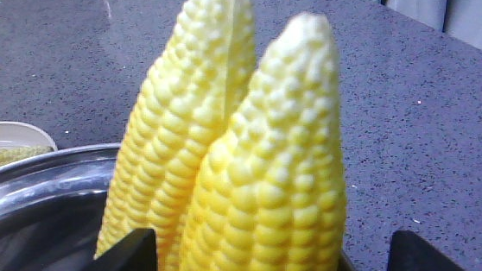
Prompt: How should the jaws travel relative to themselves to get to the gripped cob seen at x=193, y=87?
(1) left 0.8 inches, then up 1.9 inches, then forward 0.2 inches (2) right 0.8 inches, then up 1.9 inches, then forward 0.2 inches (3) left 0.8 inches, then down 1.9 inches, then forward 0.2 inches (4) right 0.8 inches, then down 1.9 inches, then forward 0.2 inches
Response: 1

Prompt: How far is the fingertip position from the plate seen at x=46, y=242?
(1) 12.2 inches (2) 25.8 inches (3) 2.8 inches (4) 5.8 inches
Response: 4

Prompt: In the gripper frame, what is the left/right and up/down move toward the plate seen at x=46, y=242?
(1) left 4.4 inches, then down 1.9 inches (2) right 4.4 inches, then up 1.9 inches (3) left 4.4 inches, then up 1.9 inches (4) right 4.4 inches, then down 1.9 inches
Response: 1

